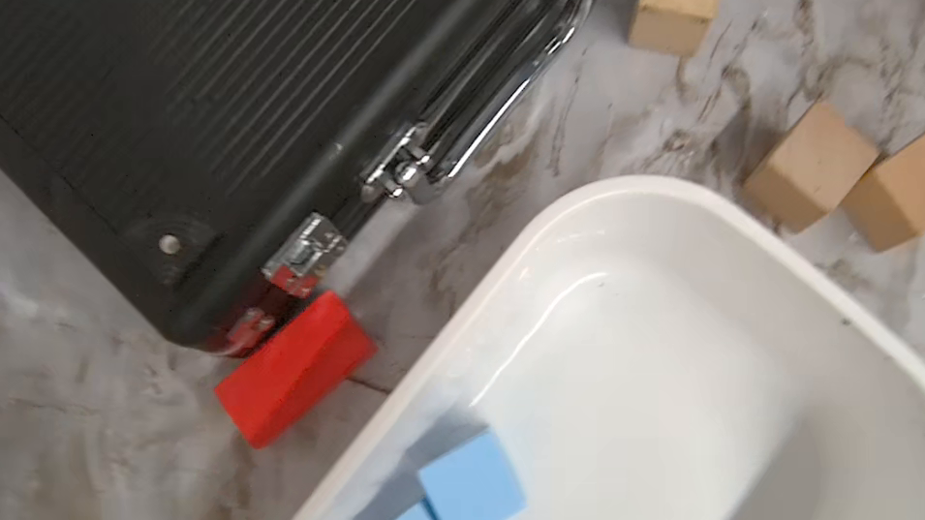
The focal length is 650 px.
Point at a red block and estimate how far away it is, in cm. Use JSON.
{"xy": [320, 347], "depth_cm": 25.5}
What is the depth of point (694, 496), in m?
0.26
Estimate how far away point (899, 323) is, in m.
0.26
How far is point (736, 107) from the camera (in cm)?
27.6
